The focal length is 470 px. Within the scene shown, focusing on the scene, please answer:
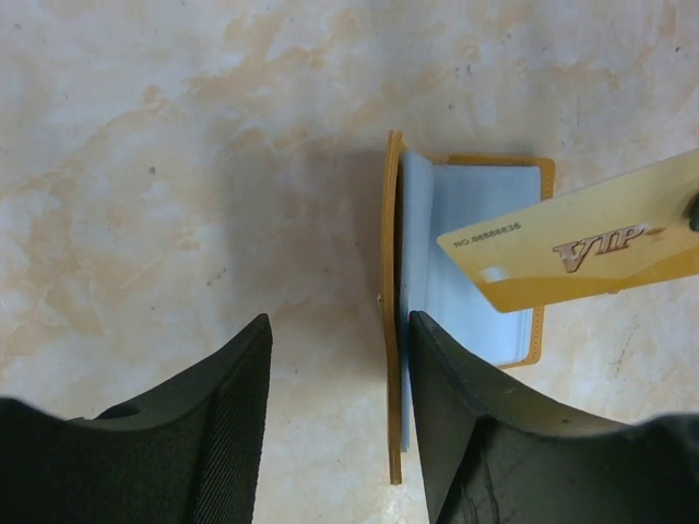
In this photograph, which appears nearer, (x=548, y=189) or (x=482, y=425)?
(x=482, y=425)

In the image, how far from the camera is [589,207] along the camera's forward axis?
0.145m

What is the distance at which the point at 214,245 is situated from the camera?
17.6 centimetres

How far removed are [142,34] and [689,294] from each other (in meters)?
0.333

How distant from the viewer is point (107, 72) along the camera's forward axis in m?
0.155

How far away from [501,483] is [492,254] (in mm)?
110

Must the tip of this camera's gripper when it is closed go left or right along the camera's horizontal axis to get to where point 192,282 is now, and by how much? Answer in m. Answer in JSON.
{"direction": "left", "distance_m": 0.056}

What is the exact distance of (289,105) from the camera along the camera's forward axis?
181mm

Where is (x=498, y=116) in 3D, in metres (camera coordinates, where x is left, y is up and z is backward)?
(-0.070, 0.068, -0.221)

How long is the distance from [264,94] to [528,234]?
0.353 feet

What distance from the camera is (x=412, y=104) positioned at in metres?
0.202

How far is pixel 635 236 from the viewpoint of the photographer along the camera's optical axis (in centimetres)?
14.9

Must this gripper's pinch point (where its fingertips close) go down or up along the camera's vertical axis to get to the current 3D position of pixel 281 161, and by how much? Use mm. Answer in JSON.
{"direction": "up", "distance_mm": 58}

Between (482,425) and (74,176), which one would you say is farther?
(74,176)

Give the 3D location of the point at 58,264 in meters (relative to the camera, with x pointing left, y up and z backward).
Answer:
(0.098, -0.001, -0.156)

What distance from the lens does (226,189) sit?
0.576 feet

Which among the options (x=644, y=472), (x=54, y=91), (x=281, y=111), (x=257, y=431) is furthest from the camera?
(x=281, y=111)

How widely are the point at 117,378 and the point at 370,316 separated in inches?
4.03

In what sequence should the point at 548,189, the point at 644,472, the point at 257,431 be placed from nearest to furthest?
the point at 644,472, the point at 257,431, the point at 548,189

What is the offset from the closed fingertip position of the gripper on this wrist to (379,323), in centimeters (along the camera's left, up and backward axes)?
(-1.5, -0.8, -6.0)

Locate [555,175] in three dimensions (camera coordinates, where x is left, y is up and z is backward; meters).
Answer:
(-0.104, 0.044, -0.240)

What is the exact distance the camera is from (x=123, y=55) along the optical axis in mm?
157

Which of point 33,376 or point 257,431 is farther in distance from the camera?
point 33,376

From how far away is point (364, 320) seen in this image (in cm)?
20.6

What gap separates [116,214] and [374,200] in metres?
0.100

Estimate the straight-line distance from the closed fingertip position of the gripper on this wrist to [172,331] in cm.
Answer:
6.9

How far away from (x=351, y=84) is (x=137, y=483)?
17.0 cm
